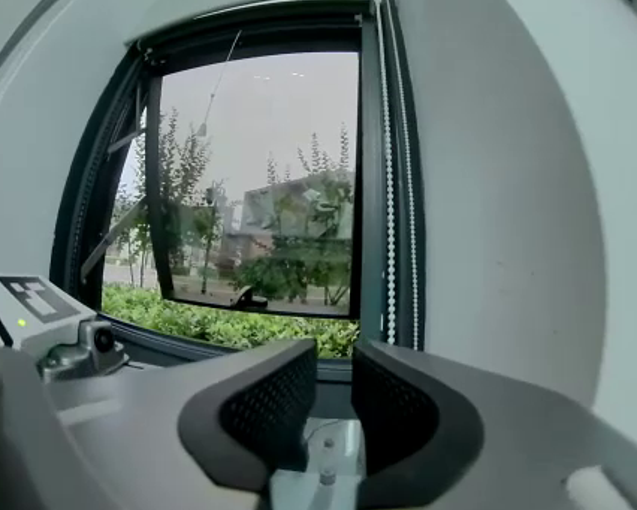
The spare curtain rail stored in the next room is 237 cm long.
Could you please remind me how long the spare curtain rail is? The spare curtain rail is 237 cm long.
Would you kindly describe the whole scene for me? A gripper with two dark, textured fingers points toward a dark-framed window that is tilted open. Outside there are low green bushes, some slender trees and a building under a pale sky. Plain light-coloured walls stand on either side, and a pale device with a dark panel sits at the left.
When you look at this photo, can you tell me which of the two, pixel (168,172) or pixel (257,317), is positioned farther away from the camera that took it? Pixel (257,317)
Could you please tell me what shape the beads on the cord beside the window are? The beads look small and round.
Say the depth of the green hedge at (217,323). 81.2 cm
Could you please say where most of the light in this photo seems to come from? Most of the light seems to be daylight coming through the window.
